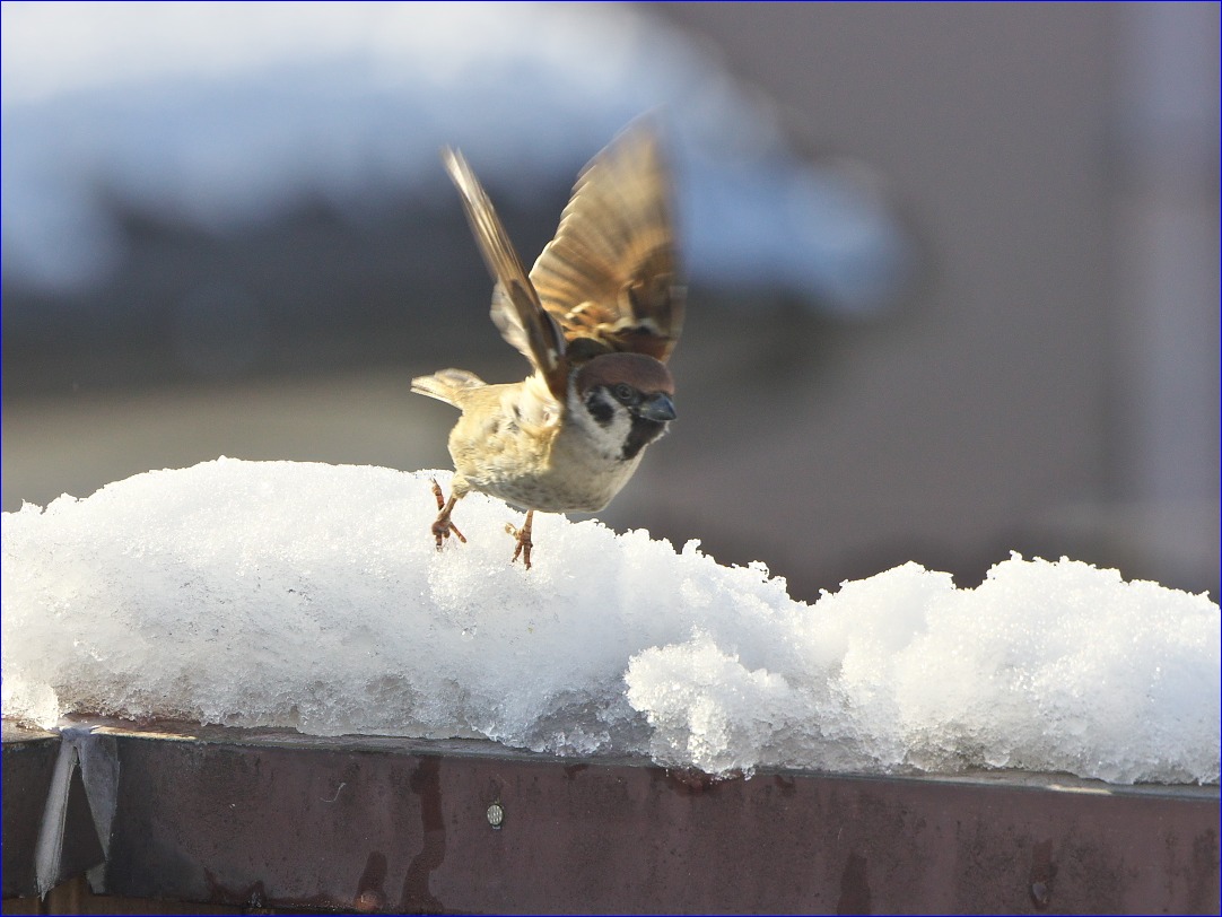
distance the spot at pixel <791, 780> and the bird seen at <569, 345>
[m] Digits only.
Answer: 0.164
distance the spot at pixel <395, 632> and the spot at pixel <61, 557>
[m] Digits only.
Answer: 0.073
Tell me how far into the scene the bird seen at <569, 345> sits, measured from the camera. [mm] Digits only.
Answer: 504
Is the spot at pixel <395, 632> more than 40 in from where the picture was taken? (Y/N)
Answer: N.
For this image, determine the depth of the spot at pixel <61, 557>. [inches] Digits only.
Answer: 16.6
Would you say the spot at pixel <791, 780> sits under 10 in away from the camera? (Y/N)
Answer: N.
